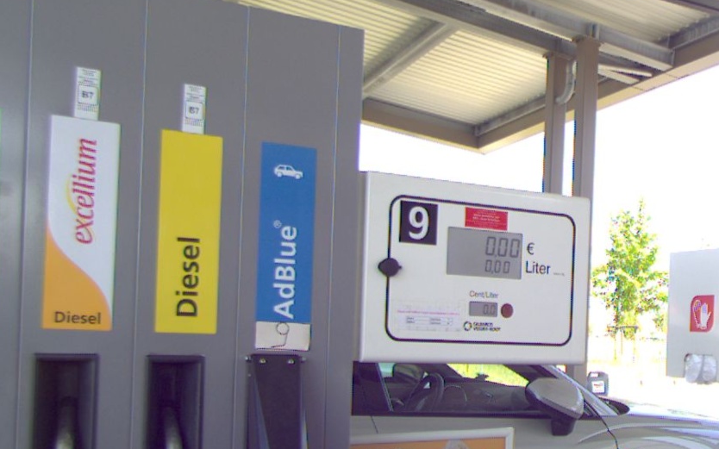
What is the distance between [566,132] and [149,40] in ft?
29.1

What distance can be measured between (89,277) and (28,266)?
18cm

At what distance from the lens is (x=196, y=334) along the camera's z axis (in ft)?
4.65

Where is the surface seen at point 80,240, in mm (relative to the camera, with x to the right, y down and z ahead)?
(-426, 30, 1465)

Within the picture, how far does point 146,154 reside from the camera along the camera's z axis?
146 cm

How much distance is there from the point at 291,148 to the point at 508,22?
1.57ft

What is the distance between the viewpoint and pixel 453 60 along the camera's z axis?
5.62 feet

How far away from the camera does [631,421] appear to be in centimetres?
353

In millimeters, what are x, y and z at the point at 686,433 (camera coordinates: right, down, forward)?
(1457, 895, 3553)

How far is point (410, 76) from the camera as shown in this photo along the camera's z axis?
1759 millimetres

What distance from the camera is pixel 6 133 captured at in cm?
137

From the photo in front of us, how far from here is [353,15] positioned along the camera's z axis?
168 centimetres

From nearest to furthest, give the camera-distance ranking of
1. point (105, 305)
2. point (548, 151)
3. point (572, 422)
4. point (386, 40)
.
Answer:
point (105, 305) → point (386, 40) → point (572, 422) → point (548, 151)

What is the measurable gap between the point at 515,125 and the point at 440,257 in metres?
0.32

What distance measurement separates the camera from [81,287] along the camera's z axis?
1340 mm

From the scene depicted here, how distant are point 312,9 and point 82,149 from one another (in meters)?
0.43

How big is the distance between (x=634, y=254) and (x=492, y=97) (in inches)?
1263

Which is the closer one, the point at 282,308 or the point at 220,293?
the point at 220,293

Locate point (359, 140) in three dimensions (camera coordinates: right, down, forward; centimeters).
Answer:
(1, -15, 173)

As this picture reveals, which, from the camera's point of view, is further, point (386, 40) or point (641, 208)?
point (641, 208)

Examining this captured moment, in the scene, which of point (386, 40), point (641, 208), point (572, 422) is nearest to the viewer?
point (386, 40)

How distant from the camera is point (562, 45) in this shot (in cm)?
175

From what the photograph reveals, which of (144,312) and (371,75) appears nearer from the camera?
(144,312)
